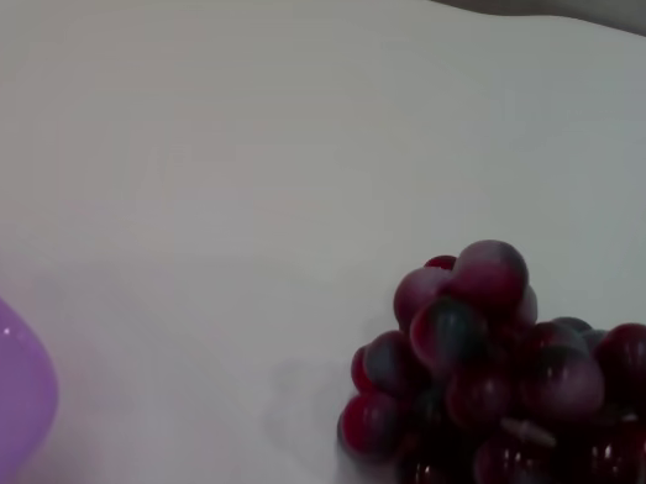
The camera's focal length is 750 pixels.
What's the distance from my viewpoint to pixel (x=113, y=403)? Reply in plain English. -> Its depth is about 247 millimeters.
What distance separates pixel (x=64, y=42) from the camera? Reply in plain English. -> Somewhere near 400 millimeters.
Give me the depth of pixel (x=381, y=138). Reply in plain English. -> Roughly 371 millimeters.
